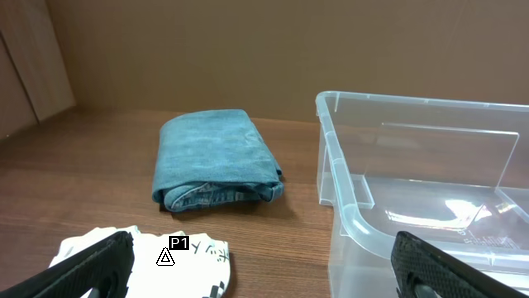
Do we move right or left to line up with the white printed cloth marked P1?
left

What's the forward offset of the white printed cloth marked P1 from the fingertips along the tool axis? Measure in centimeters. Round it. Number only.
11

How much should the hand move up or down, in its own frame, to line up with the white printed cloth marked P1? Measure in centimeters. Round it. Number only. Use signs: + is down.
13

